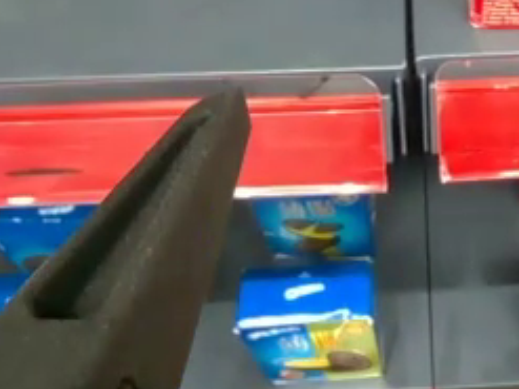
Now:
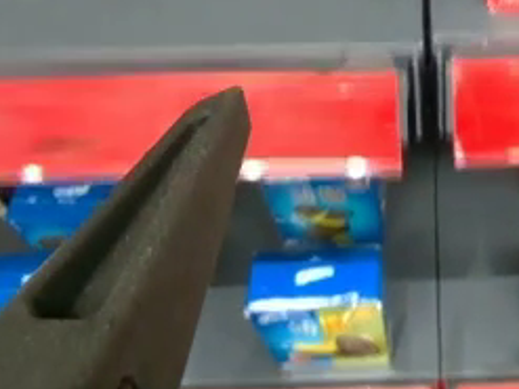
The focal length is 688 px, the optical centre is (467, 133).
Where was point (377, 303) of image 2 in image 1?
[368, 319]
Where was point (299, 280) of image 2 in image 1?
[289, 296]
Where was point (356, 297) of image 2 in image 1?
[347, 313]
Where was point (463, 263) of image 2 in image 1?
[455, 274]
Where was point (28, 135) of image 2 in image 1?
[6, 162]
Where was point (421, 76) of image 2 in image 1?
[405, 94]
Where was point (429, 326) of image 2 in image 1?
[422, 337]
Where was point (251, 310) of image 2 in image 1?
[240, 327]
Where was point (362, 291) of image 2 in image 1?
[353, 307]
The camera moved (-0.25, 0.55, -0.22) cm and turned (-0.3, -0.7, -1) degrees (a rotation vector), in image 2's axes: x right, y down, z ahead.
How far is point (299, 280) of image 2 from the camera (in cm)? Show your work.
In image 1: (289, 296)
Lens distortion: small
Without the rotation = (289, 296) rotated by (0.3, 0.7, 1) degrees = (295, 289)
Disparity in y = 289 - 280 = 9 px, too small to triangulate
Depth by eye ≈ 48.7 cm
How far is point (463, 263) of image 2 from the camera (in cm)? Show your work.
In image 1: (455, 274)
Lens distortion: small
Without the rotation = (455, 274) rotated by (0.3, 0.7, 1) degrees = (461, 270)
Disparity in y = 270 - 263 = 7 px, too small to triangulate
Depth by eye ≈ 61.5 cm
